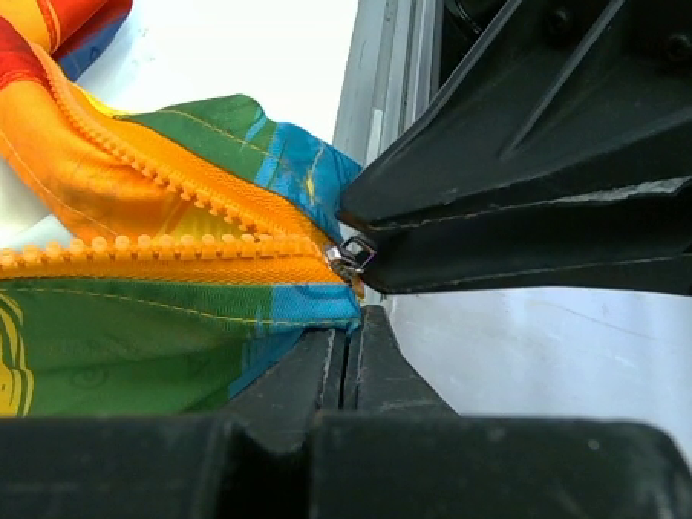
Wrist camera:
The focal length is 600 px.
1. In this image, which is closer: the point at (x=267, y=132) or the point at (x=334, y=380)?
Of the two, the point at (x=267, y=132) and the point at (x=334, y=380), the one nearest the camera is the point at (x=334, y=380).
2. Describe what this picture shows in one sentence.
Black gripper fingers hold the end of a brightly coloured fabric item with an open orange zipper and a silver slider, above a pale surface.
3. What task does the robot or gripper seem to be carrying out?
Working a zipper
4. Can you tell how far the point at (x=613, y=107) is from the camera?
From where the picture was taken, the point at (x=613, y=107) is about 12.1 centimeters away.
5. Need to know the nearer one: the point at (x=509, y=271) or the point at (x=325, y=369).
Measured from the camera, the closer of the point at (x=509, y=271) and the point at (x=325, y=369) is the point at (x=325, y=369).
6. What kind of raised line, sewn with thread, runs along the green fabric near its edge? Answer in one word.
Stitching
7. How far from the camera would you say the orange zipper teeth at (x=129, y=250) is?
The depth of the orange zipper teeth at (x=129, y=250) is 12.2 centimeters.
